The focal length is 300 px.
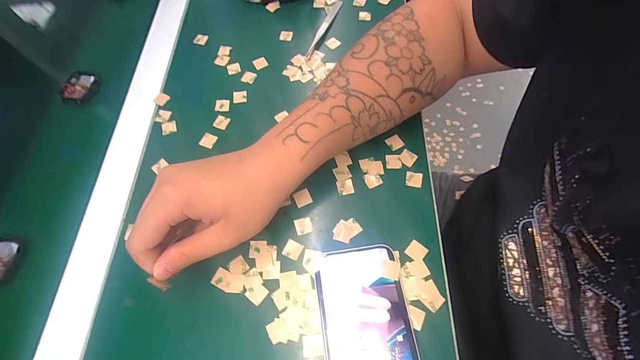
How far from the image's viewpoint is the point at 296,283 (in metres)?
0.258

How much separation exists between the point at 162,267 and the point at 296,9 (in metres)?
0.367

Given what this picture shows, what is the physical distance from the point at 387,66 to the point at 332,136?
8.1 cm

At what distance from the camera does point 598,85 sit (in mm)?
188

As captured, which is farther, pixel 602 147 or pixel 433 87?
pixel 433 87

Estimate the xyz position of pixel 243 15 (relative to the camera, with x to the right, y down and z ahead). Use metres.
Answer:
(-0.103, -0.223, 0.407)

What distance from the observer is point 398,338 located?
0.231 meters

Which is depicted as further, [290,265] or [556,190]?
[290,265]

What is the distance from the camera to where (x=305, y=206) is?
0.287 metres

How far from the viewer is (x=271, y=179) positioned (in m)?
0.229

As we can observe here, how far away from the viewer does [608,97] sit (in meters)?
0.181

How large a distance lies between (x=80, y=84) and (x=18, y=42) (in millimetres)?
509

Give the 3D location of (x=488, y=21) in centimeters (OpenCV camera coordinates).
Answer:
(14.3, -13.5, 25.6)

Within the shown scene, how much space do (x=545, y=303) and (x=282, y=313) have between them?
0.197 meters

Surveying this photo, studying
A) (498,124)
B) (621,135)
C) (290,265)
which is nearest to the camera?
(621,135)

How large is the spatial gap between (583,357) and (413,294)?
0.107 metres

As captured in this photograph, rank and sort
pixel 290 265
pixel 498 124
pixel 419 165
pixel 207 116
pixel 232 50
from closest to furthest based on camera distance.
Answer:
pixel 290 265 → pixel 419 165 → pixel 207 116 → pixel 232 50 → pixel 498 124

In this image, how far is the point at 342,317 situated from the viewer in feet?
0.786

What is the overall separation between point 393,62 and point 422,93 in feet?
0.136

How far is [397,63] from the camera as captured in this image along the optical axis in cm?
26.5

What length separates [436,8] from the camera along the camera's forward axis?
0.273 meters

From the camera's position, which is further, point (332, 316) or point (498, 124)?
point (498, 124)

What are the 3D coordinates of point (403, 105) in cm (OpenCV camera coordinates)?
(7.7, -6.9, 27.7)
